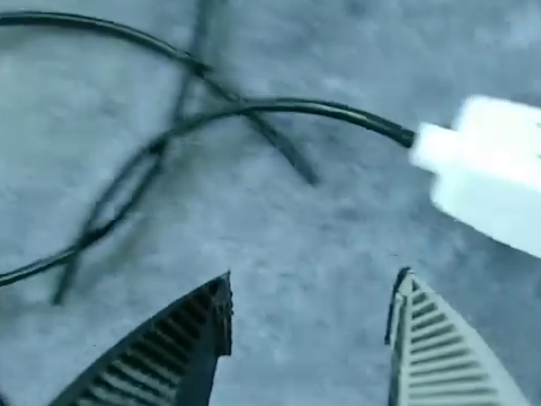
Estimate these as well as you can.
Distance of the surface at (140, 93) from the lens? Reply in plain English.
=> Maybe 6.0 inches.
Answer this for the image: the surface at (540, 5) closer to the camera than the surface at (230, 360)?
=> Yes.
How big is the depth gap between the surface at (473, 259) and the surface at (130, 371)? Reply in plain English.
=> Depth difference is 1.9 inches.
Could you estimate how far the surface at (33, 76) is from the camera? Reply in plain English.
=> 6.2 inches.
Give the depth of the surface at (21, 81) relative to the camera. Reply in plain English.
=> Looks like 6.2 inches.
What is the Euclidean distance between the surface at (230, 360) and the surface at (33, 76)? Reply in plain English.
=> Close to 4.2 inches.
